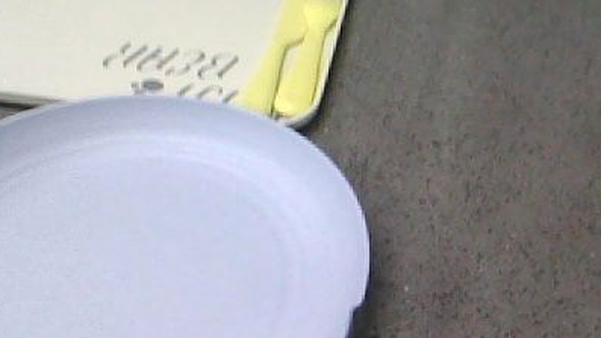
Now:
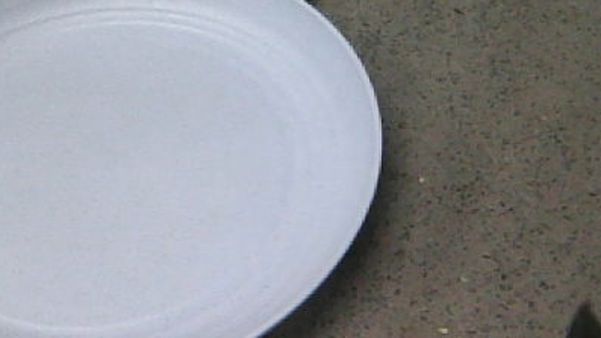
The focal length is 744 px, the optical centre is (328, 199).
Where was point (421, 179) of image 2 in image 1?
[406, 288]
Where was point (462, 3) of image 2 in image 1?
[439, 137]
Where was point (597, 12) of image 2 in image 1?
[558, 145]
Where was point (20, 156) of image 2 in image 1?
[45, 270]
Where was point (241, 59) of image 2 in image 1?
[245, 184]
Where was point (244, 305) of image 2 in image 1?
out of view
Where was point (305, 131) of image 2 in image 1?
[301, 245]
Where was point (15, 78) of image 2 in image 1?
[44, 201]
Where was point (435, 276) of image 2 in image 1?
out of view
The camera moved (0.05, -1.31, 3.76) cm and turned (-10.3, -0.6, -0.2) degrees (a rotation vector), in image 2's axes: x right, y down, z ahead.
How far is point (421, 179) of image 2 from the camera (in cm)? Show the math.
Same point in image 1: (406, 288)
Lens distortion: small
Without the rotation = (406, 288) rotated by (10.3, 0.6, 0.2) degrees = (413, 154)
Parallax in y = 154 − 179 = -25 px
Pixels from centre = 154 − 199 = -45 px
Depth = (focal length × move down − pixels from centre × move ahead) ÷ parallax = (744 × (-1.31) − (-45) × 3.76) ÷ (-25) = (-974.64 − (-169.2)) ÷ (-25) = -805.44 ÷ (-25) = 32.2 cm
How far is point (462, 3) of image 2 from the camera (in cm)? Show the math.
Same point in image 1: (439, 137)
Lens distortion: small
Without the rotation = (439, 137) rotated by (10.3, 0.6, 0.2) degrees = (451, -1)
Parallax in x = 451 − 462 = -11 px
Pixels from centre = 451 − 328 = 123 px
Depth = (focal length × move right − pixels from centre × move ahead) ÷ parallax = (744 × 0.05 − 123 × 3.76) ÷ (-11) = (37.2 − 462.48) ÷ (-11) = -425.28 ÷ (-11) = 38.7 cm
